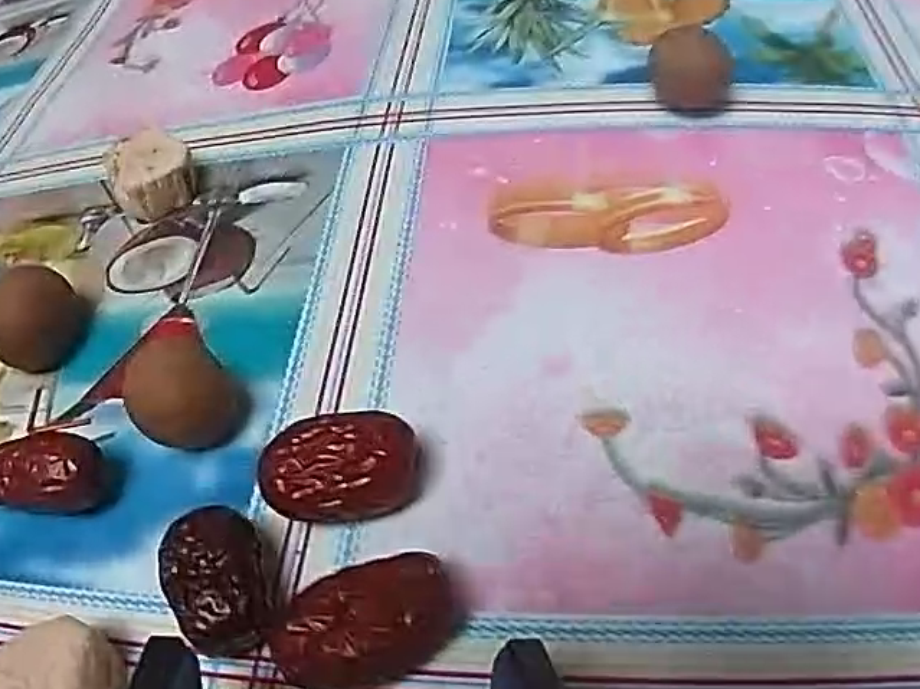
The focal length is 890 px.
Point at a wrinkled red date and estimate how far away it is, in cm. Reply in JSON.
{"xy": [336, 466], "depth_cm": 14.9}
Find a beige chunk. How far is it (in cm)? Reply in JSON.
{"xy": [55, 675], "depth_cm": 13.7}
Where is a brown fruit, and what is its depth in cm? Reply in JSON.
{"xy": [32, 311], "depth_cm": 19.3}
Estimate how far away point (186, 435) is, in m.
0.169
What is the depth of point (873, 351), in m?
0.150
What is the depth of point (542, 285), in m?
0.180
